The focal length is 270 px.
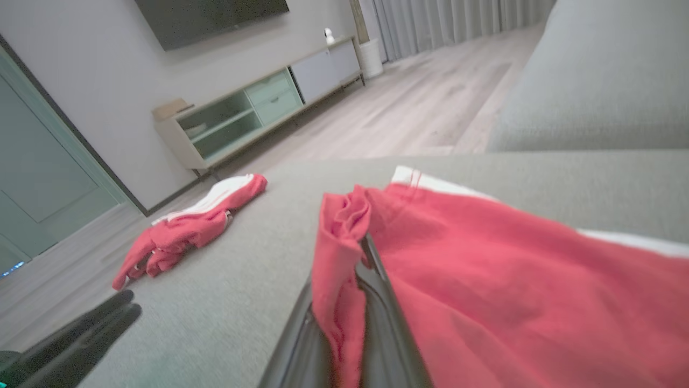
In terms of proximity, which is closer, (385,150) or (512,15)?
(385,150)

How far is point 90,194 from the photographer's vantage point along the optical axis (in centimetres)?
226.9

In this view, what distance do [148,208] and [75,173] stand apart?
3.212 ft

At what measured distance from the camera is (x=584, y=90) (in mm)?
384

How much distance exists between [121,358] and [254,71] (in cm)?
251.6

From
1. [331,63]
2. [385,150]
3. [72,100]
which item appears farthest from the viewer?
[331,63]

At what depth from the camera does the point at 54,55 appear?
1.408m

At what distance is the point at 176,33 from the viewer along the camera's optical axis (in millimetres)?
1756

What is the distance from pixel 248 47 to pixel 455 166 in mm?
2525

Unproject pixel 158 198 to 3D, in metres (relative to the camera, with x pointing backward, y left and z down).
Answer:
(-1.916, 1.366, -0.126)

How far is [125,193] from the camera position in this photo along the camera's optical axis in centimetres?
176.3

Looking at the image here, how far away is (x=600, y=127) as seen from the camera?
344 millimetres

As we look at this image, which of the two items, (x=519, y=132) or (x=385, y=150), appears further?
(x=385, y=150)

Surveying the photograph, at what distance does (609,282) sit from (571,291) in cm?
2.1

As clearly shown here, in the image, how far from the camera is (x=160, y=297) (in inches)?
12.23

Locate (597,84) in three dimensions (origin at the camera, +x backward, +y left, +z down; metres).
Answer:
(-0.381, -0.381, -0.199)

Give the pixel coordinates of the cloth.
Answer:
[512, 279]

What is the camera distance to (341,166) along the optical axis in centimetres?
42.2
